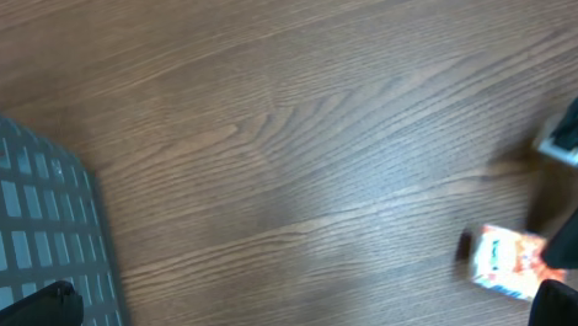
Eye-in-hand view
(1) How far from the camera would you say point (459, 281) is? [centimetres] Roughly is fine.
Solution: Approximately 39 cm.
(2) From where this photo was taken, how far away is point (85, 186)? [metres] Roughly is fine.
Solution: Approximately 0.40 m.
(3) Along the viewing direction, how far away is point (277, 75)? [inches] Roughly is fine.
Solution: Approximately 18 in.
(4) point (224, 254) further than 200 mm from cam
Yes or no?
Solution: Yes.
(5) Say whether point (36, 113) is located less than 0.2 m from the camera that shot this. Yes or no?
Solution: No.
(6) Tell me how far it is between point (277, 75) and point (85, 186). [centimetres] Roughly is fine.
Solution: Approximately 23 cm.
